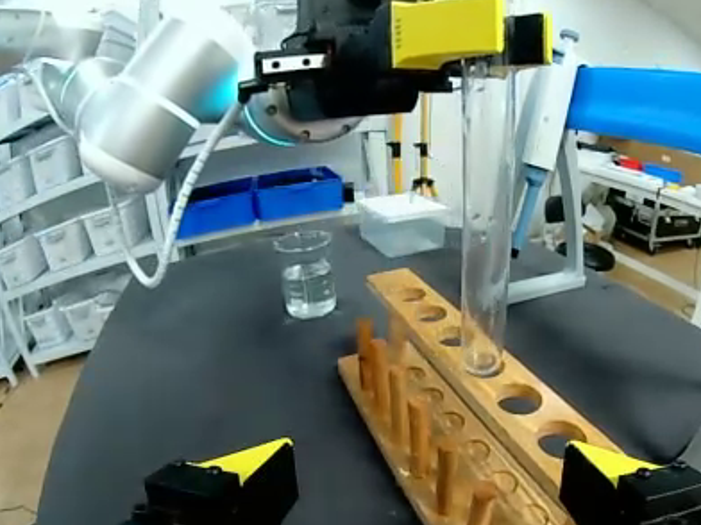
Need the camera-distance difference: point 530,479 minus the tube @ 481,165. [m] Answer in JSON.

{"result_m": 0.042}

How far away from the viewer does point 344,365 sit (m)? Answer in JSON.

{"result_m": 0.309}

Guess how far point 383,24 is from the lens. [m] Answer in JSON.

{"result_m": 0.139}

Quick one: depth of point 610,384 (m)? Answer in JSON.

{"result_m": 0.250}

